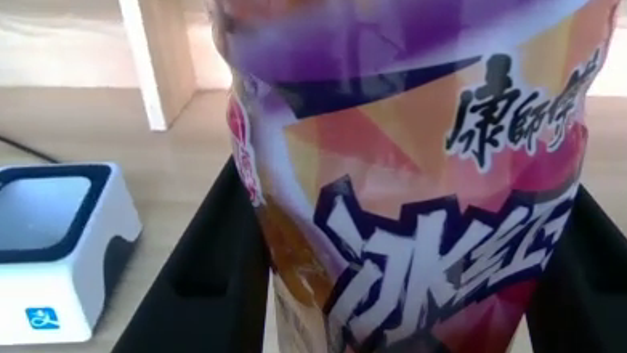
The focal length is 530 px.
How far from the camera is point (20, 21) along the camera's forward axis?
24.73 inches

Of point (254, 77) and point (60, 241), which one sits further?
point (60, 241)

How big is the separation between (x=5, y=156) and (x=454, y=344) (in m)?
0.56

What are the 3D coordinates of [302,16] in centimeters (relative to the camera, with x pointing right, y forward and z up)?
(-0.1, 6.1, 1.9)

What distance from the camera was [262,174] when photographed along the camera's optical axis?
0.08 m

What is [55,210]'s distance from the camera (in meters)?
0.35

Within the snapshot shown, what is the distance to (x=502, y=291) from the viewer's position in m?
0.08

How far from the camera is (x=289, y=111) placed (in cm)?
7.0

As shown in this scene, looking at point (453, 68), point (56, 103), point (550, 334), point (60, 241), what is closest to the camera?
point (453, 68)

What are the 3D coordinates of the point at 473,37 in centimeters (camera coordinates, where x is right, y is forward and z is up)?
(1.9, 5.9, 1.6)

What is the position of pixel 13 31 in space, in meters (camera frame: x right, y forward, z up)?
(-0.354, 0.637, 0.173)

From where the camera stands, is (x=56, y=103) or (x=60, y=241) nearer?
(x=60, y=241)

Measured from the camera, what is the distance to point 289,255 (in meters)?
0.09

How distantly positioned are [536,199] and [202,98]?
560mm

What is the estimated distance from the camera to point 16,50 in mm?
652

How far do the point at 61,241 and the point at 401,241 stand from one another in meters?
0.31

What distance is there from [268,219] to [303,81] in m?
0.03

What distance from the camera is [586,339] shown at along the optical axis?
2.84 inches

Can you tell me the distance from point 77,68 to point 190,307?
0.65 meters

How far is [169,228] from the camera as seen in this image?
427mm

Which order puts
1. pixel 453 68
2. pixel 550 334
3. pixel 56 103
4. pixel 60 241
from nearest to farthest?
pixel 453 68
pixel 550 334
pixel 60 241
pixel 56 103

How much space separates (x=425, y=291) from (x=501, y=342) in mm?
24

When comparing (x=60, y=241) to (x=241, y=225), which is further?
(x=60, y=241)
